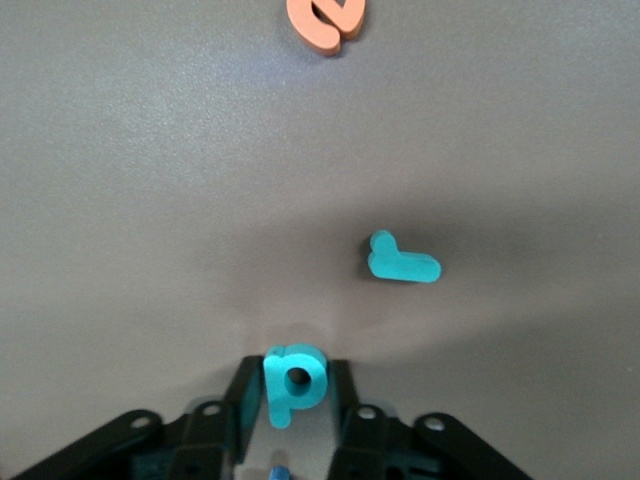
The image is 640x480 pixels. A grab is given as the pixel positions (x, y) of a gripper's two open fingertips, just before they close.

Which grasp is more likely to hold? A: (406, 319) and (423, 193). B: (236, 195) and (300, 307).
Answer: A

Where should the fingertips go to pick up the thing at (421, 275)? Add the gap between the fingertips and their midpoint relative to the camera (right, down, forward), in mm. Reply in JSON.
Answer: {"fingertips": [[375, 302], [423, 216]], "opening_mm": 37, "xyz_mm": [29, 7, 144]}

